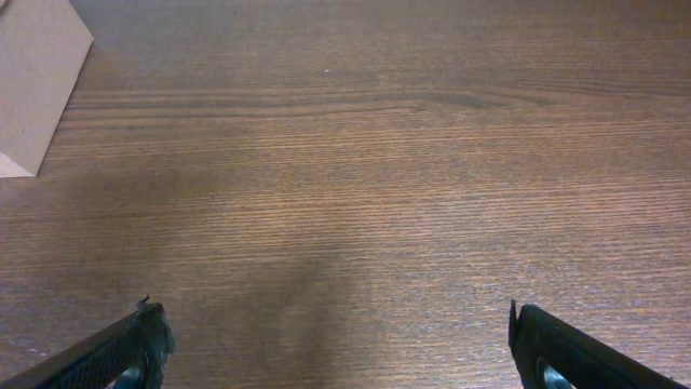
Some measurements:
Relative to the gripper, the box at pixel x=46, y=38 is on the left.
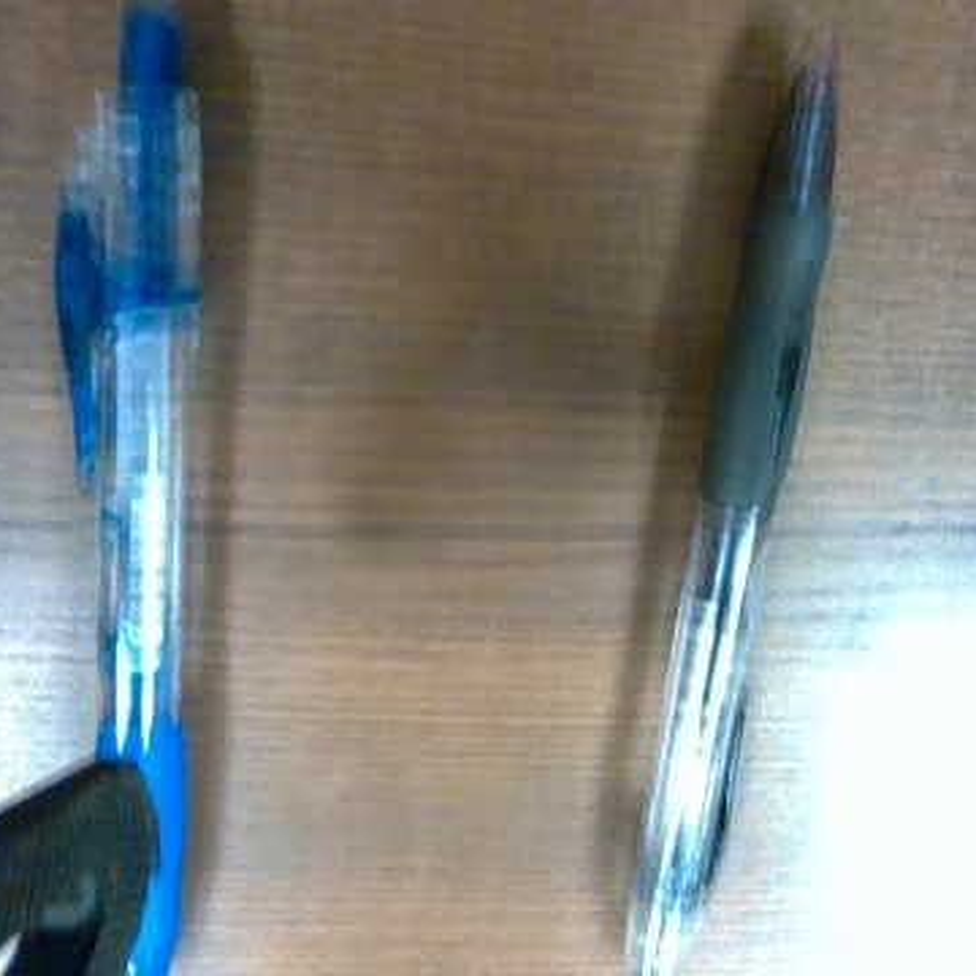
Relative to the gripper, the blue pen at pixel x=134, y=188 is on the left.
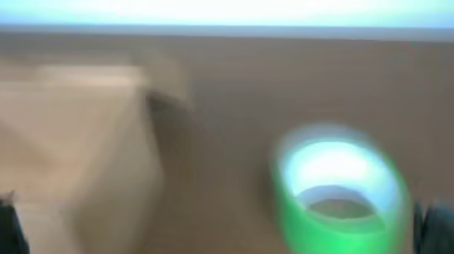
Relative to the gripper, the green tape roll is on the right.
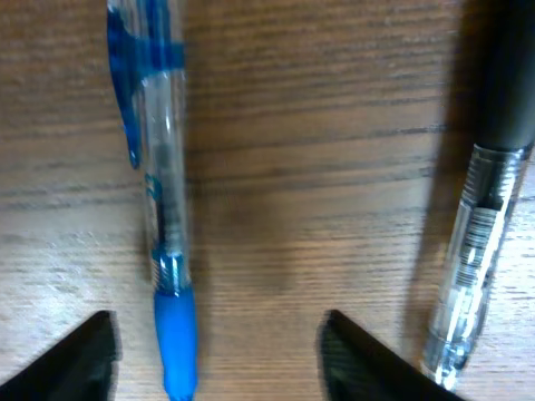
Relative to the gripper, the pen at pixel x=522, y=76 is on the right.
